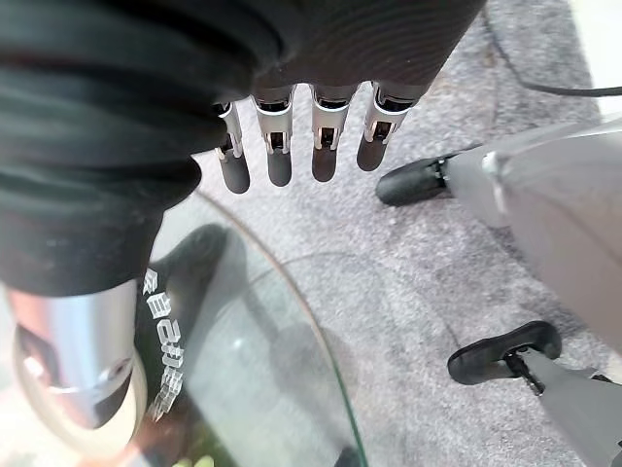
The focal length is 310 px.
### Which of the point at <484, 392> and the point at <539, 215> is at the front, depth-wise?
That's the point at <539, 215>.

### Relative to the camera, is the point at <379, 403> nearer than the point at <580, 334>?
No

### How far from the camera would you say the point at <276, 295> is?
About 27.6 centimeters.

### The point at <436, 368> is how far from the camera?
That's 64.3 centimeters.

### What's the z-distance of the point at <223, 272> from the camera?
It's roughly 28.6 centimeters from the lens.

